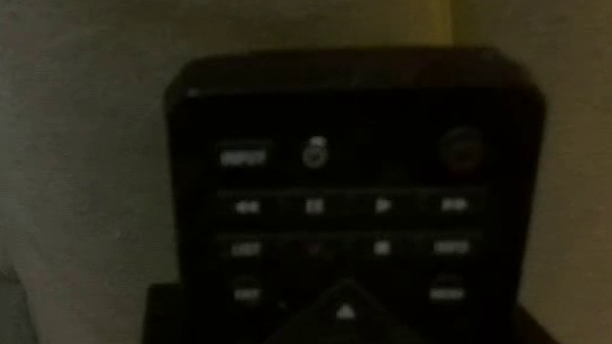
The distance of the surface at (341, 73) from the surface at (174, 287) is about 5.6 centimetres.
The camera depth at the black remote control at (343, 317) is 14.0 centimetres.
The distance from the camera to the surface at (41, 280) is 18.1 centimetres.
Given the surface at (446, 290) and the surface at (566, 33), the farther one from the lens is the surface at (566, 33).
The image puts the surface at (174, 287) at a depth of 15.6 centimetres.
